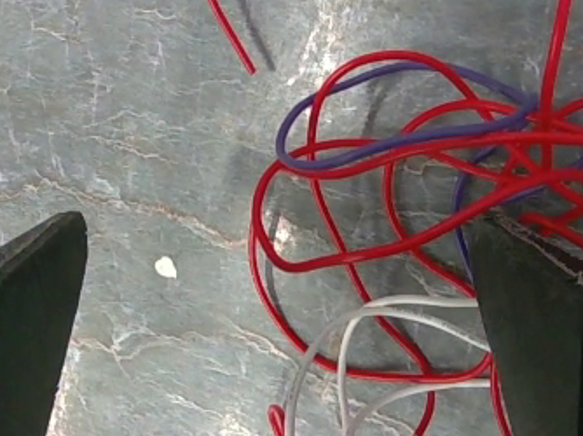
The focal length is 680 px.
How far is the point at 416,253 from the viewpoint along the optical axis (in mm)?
164

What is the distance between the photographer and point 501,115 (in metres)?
0.146

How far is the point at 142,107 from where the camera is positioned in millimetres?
186

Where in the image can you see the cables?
(498, 164)

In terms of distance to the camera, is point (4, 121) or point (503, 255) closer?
point (503, 255)

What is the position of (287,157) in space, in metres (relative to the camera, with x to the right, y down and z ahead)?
(-0.001, -0.015, 0.169)

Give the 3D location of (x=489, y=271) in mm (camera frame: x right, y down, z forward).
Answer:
(40, 10, 139)

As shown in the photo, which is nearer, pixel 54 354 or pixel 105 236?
pixel 54 354

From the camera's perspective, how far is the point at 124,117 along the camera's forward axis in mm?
189

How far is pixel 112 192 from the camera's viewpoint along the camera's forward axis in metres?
0.198

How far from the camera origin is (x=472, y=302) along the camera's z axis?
16.2 centimetres

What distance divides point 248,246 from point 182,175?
2.7 centimetres

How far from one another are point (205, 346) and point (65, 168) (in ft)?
0.219

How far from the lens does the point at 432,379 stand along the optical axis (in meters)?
0.171

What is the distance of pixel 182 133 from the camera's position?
18.3 cm

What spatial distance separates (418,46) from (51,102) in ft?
0.362

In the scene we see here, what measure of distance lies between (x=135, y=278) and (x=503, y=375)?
110 mm

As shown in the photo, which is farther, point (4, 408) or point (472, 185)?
point (472, 185)
